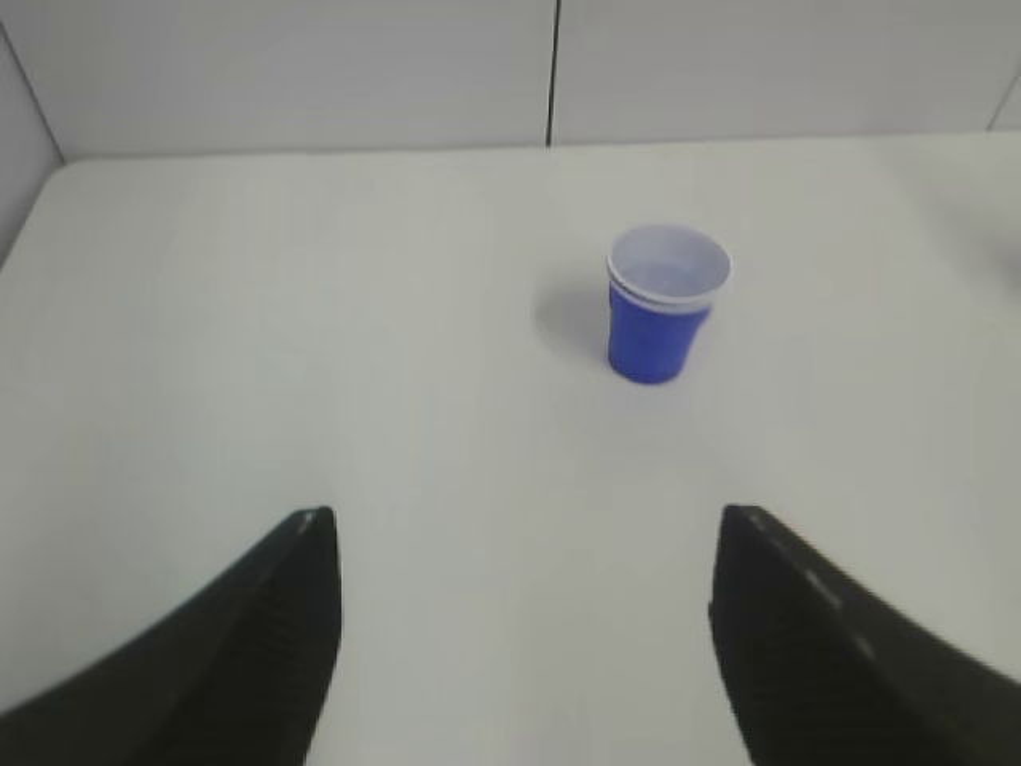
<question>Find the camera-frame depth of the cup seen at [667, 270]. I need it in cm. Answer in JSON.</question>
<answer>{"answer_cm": 47.0}</answer>
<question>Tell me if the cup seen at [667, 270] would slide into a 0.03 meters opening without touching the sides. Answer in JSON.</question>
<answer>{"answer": false}</answer>
